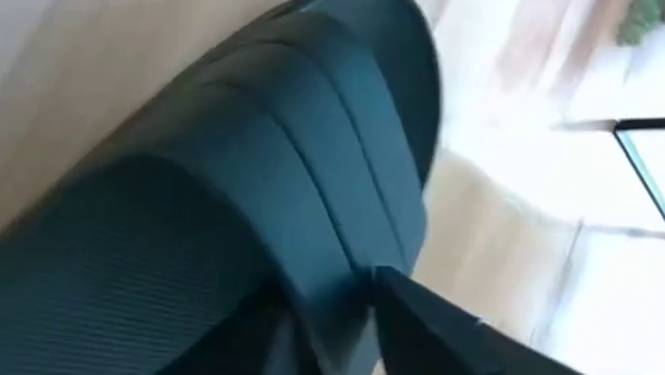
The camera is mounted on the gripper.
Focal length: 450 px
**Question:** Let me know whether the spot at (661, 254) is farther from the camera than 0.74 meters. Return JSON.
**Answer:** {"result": false}

